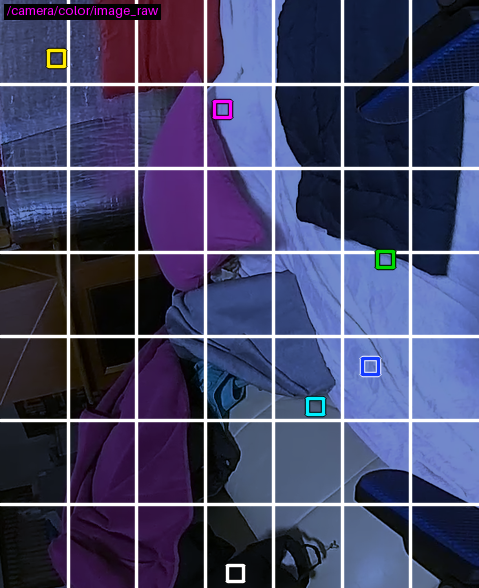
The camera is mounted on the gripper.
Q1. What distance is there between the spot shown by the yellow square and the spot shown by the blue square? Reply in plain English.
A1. The segment joining the spot shown by the yellow square and the spot shown by the blue square has a length of 110.2 cm.

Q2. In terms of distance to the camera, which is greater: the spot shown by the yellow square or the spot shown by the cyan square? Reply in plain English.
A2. As for the spot shown by the yellow square and the spot shown by the cyan square, the farther away is the spot shown by the yellow square.

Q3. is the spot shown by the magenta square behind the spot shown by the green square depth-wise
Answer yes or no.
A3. Yes

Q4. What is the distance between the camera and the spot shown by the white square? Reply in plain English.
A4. The depth of the spot shown by the white square is 56.0 cm.

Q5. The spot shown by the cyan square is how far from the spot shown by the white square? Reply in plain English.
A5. The real-world distance between the spot shown by the white square and the spot shown by the cyan square is approximately 35.1 cm.

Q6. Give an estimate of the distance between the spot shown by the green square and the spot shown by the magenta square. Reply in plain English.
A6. The real-world distance between the spot shown by the green square and the spot shown by the magenta square is approximately 49.1 cm.

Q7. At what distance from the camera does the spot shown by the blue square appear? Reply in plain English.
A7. The spot shown by the blue square is at a depth of 64.8 cm.

